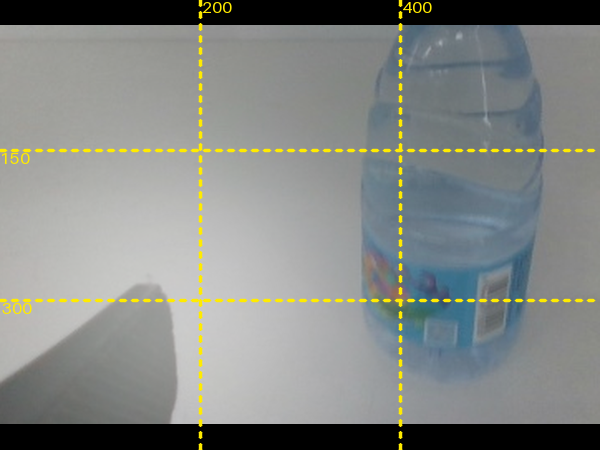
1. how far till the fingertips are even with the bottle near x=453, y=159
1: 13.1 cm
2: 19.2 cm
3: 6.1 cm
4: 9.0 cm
1
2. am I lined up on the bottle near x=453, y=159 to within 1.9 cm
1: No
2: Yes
1
